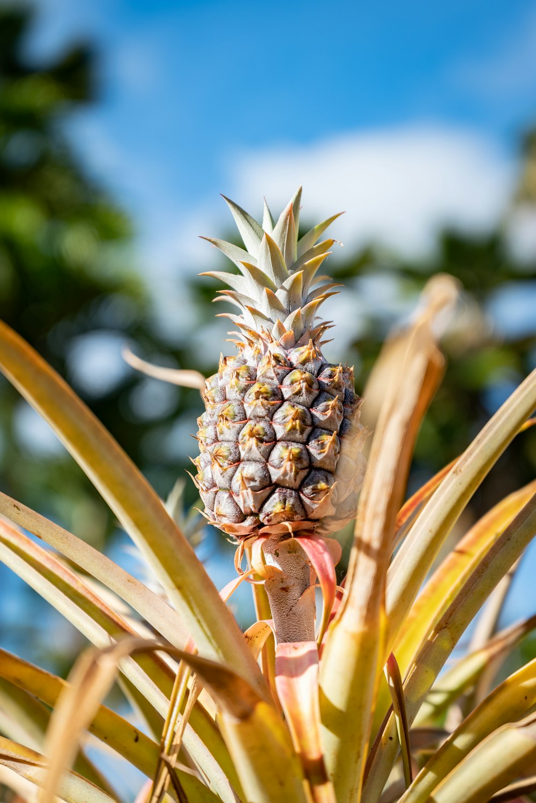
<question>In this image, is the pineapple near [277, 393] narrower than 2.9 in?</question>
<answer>nope</answer>
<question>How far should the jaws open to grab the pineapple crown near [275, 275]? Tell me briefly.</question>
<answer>Close to 4.0 in.</answer>
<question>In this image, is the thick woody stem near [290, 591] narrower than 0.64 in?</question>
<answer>nope</answer>
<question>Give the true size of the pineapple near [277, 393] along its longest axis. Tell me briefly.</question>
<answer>Looks like 9.2 in.</answer>
